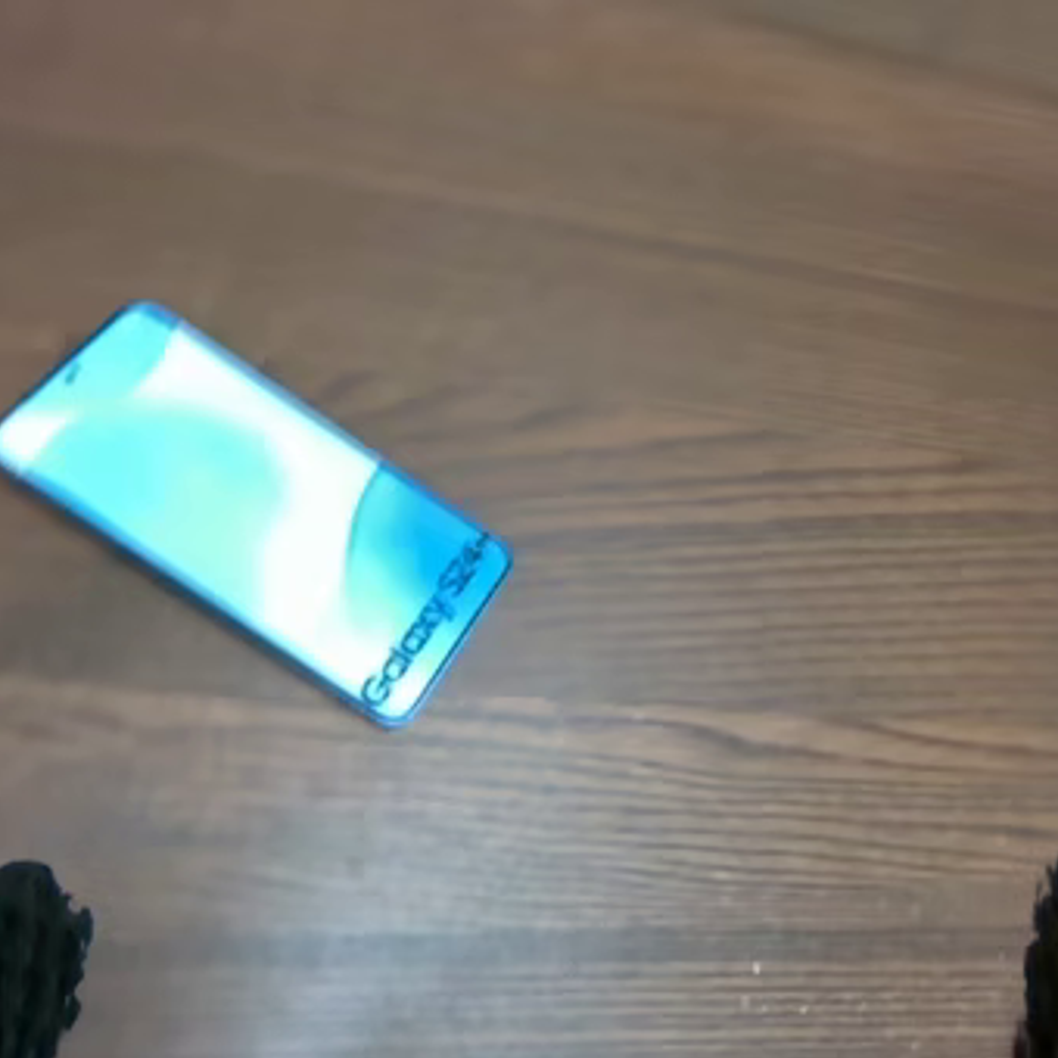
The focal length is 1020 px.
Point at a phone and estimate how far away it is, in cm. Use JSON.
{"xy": [178, 452], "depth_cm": 32.5}
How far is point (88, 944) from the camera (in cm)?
27.0
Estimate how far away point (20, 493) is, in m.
0.314
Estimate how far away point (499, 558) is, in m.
0.343
